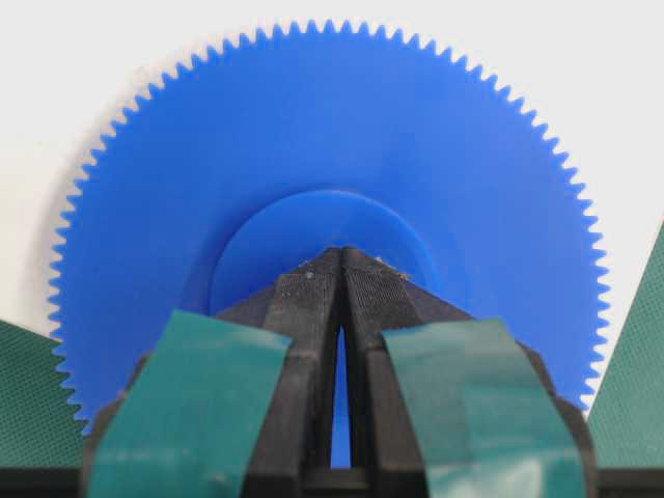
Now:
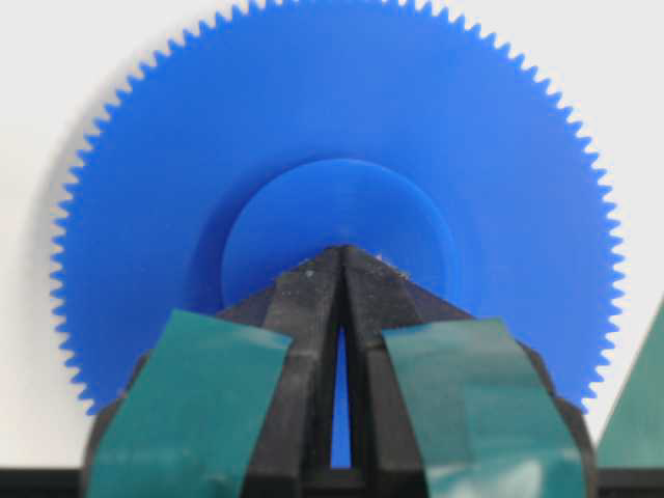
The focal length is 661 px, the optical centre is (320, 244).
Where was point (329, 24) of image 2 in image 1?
out of view
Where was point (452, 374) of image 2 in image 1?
on the gripper
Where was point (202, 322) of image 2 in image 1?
on the gripper
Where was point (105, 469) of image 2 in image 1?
on the gripper
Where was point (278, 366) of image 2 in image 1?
on the gripper
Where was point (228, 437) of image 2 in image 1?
on the gripper
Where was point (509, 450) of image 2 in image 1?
on the gripper
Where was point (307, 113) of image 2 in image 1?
out of view
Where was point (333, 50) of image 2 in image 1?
out of view
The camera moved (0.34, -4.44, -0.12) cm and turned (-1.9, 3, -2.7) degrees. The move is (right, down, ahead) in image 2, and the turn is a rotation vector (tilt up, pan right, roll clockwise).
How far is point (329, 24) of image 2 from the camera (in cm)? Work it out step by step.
Match in image 1: out of view, so can't triangulate
Depth: about 15.6 cm
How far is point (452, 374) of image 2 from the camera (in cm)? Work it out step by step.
Match in image 1: it moves with the camera, so can't triangulate
Depth: about 7.7 cm
